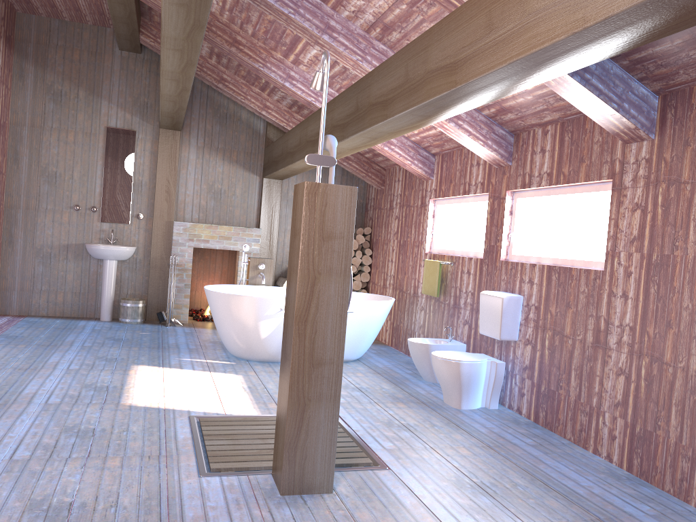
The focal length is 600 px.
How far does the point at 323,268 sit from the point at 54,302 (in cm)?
585

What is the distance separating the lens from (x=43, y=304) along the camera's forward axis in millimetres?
7444

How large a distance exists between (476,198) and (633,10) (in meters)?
3.85

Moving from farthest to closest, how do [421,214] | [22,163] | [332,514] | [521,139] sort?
[22,163], [421,214], [521,139], [332,514]

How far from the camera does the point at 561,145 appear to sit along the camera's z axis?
4367 millimetres

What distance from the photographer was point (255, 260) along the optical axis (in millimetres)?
6706

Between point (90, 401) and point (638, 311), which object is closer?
point (638, 311)

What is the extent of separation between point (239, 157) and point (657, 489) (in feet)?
20.6

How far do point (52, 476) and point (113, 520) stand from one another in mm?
574

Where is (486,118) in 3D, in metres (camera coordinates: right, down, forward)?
(1.13, -1.16, 4.90)

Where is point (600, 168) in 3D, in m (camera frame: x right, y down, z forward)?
(1.65, -0.60, 3.95)

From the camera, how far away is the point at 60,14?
23.5 feet

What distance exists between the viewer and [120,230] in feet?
25.2

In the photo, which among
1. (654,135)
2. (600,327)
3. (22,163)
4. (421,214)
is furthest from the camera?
(22,163)

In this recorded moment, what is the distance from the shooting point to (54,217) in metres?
7.43

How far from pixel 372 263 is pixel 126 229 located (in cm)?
322

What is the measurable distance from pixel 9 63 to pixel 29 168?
122 centimetres

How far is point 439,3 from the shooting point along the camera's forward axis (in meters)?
3.30

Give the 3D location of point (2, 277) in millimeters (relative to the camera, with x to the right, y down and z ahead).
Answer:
(-4184, 202, 7297)

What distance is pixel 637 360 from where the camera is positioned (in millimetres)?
3524

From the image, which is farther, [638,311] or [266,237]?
[266,237]

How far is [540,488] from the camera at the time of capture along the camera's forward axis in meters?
3.18

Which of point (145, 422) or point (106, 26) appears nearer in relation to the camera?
point (145, 422)
